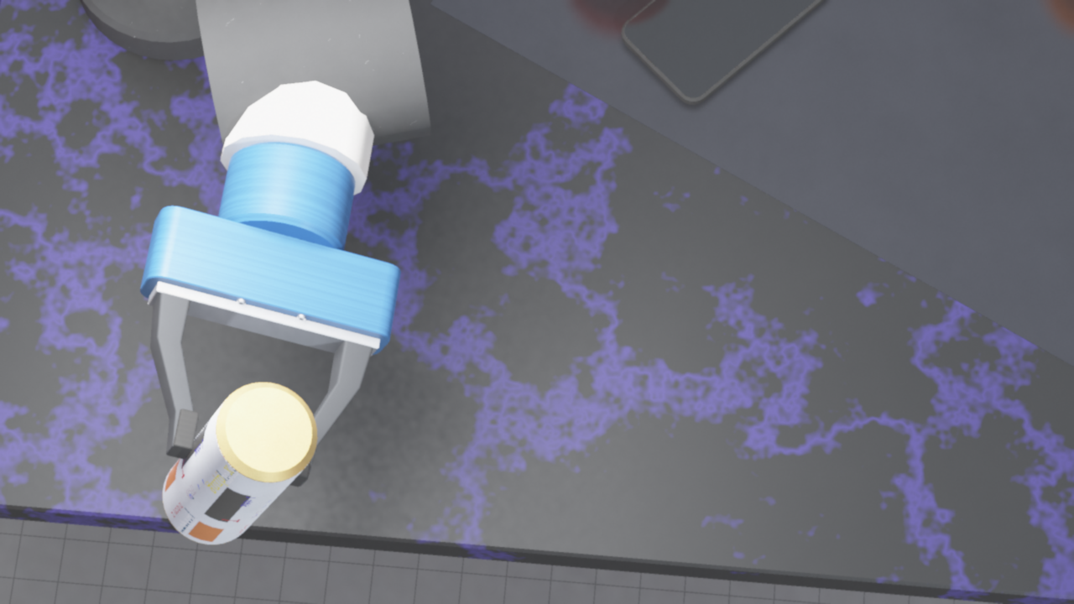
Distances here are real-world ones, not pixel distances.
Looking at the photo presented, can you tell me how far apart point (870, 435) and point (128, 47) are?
0.552 meters

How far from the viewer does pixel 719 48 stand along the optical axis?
1654 millimetres

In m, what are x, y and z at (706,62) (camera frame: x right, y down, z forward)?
(0.113, -0.159, 1.650)

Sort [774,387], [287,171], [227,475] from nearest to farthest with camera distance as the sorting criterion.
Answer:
[227,475] → [287,171] → [774,387]

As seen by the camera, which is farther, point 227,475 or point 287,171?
point 287,171

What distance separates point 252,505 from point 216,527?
0.047 meters

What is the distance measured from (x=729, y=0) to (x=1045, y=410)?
34.5 centimetres

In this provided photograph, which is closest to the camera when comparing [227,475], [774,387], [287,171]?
[227,475]

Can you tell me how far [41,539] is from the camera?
7.118 ft

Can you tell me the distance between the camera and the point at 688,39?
1656mm

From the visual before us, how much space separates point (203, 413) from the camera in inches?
62.04

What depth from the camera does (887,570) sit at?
1.538m

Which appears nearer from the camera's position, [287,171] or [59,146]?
[287,171]

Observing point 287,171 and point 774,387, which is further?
point 774,387

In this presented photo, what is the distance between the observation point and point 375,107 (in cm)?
138.0

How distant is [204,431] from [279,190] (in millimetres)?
145

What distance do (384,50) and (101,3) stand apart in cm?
34.3

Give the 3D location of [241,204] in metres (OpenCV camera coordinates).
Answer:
(-0.160, -0.053, 1.347)

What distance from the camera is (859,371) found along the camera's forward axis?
5.195 ft

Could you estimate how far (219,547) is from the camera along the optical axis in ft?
7.108

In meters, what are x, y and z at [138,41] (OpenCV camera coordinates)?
(-0.263, -0.172, 1.638)

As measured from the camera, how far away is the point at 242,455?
1.250 m

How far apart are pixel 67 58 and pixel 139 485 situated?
0.997 ft
